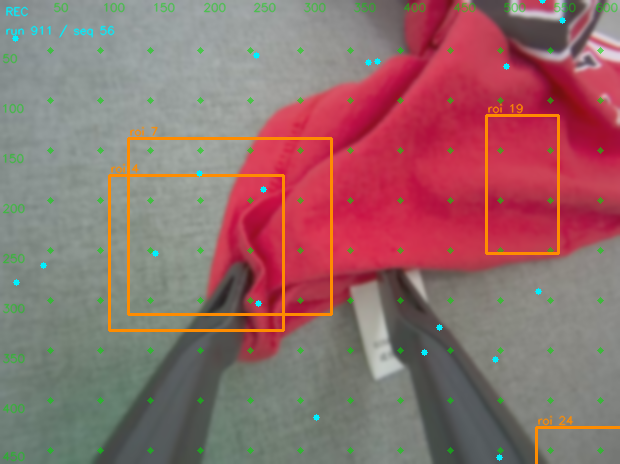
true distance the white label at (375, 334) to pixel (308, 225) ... 42 mm
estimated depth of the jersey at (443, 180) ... 103 mm
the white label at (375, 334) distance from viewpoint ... 101 mm
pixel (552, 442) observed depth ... 118 mm
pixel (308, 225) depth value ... 90 mm
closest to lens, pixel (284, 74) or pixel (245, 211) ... pixel (245, 211)
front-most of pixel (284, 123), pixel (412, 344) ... pixel (412, 344)
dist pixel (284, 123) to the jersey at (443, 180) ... 56 mm
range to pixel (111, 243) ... 89 mm
